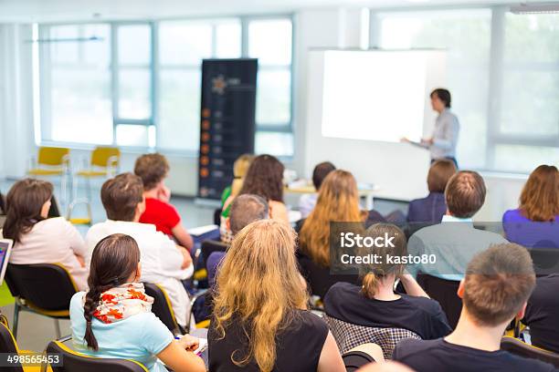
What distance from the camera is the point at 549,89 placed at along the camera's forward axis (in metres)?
6.88

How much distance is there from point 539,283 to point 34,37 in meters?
10.2

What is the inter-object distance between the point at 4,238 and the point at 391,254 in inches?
83.2

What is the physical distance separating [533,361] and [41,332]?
3447mm

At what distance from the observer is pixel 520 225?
3207mm

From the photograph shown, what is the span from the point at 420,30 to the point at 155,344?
635 cm

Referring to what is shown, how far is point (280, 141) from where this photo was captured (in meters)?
8.88

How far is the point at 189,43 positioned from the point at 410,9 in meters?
3.46

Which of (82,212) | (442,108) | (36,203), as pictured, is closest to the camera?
(36,203)

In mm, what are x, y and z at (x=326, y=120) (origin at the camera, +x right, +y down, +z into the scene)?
(564, -783, 7602)

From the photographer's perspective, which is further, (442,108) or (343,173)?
(442,108)

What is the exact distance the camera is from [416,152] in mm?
7086

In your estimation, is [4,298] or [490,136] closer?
[4,298]

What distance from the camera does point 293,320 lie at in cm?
181

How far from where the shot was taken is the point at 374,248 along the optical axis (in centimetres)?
220

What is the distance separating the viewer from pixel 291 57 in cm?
852

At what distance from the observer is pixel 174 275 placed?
3166 millimetres

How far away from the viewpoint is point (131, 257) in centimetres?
216

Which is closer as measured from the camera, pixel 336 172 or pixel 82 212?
pixel 336 172

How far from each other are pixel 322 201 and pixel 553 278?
1.38 m

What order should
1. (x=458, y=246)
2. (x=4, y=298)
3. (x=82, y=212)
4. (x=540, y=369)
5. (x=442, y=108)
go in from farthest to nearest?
1. (x=82, y=212)
2. (x=442, y=108)
3. (x=4, y=298)
4. (x=458, y=246)
5. (x=540, y=369)

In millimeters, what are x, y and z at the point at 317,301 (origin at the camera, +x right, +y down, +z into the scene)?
(239, 729, 4000)

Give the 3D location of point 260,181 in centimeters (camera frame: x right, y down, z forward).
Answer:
(-12, -3, 396)
